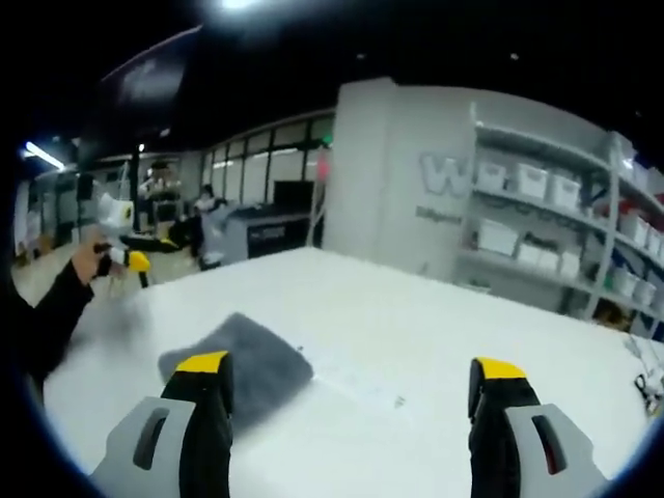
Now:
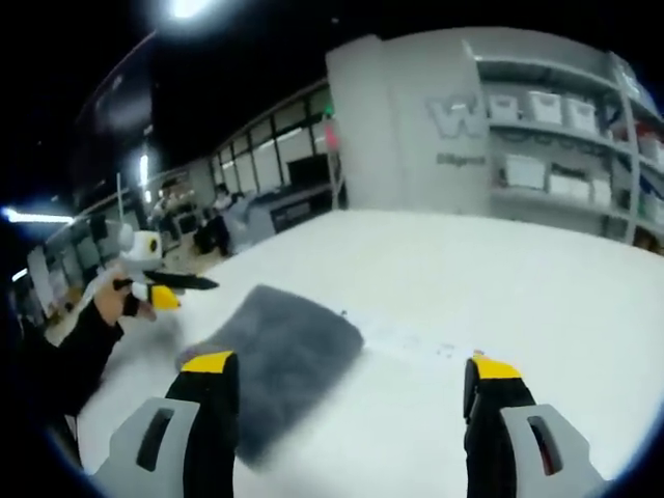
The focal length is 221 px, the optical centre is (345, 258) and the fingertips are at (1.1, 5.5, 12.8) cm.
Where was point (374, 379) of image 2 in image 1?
[317, 404]
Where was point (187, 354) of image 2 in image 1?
[167, 356]
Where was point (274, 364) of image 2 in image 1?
[246, 381]
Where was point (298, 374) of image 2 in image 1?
[262, 390]
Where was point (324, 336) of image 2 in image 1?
[282, 364]
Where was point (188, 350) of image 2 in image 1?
[168, 352]
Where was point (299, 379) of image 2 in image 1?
[262, 393]
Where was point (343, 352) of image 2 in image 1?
[296, 379]
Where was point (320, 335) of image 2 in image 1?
[279, 363]
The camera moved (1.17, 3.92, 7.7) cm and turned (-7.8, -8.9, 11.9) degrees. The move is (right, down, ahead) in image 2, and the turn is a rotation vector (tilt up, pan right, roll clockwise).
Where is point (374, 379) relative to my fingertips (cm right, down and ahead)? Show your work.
Same point in image 1: (317, 404)
Lens distortion: too large to triangulate
Estimated depth: about 22.1 cm
Right of the camera: about 3.2 cm
Down from the camera: about 13.7 cm
Offset = (right, down, depth) - fingertips = (3.2, 13.7, 22.1) - (1.1, 5.5, 12.8) = (2.1, 8.2, 9.3) cm
Between the fingers? no
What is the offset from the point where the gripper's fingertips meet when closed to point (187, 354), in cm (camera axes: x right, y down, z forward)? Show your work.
Same point in image 1: (167, 356)
Lens distortion: too large to triangulate
Estimated depth: about 21.5 cm
Right of the camera: about -21.0 cm
Down from the camera: about 12.7 cm
Offset = (right, down, depth) - fingertips = (-21.0, 12.7, 21.5) - (1.1, 5.5, 12.8) = (-22.1, 7.2, 8.7) cm
Between the fingers? no
